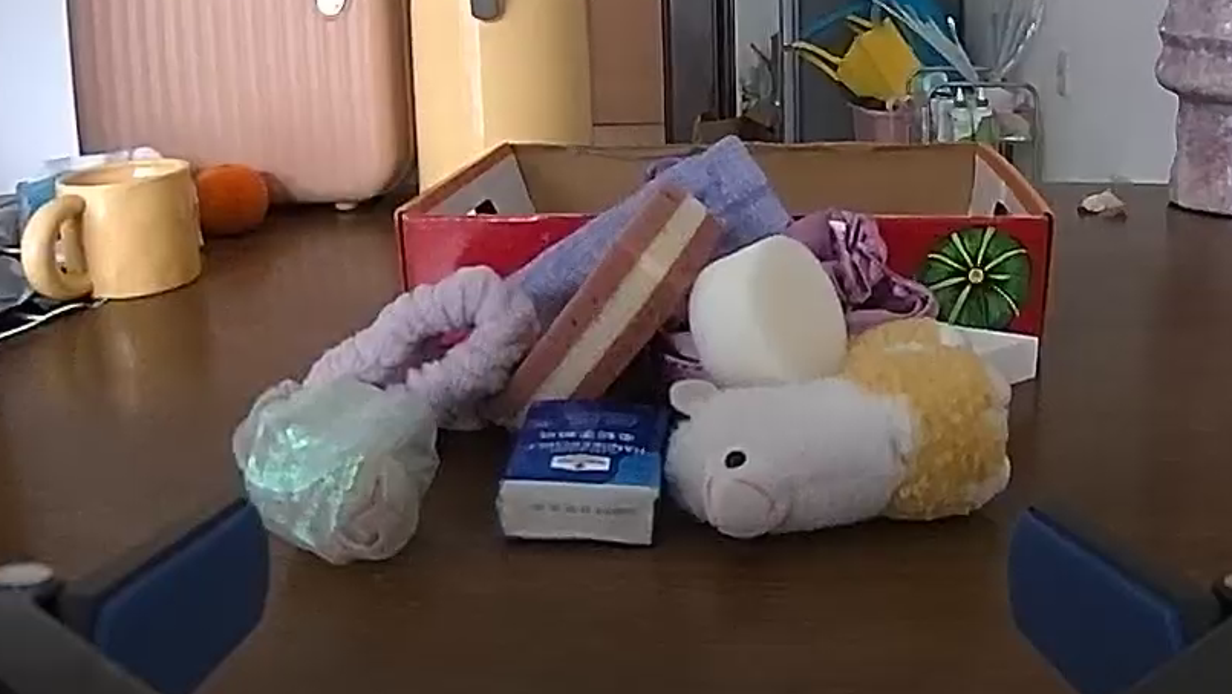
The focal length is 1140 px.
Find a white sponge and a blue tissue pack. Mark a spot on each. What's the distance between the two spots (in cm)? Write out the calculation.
White sponge: at (762, 307), depth ≈ 41.5 cm
Blue tissue pack: at (583, 472), depth ≈ 37.8 cm
Gap across the image ≈ 8.3 cm
Depth gap = 41.5 - 37.8 = 3.7 cm
Straight-line distance = √(gap across the image² + depth gap²) = √(8.3² + 3.7²) = 9.1 cm
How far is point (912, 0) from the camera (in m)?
2.91
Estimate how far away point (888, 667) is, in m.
0.30
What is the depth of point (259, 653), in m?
0.31
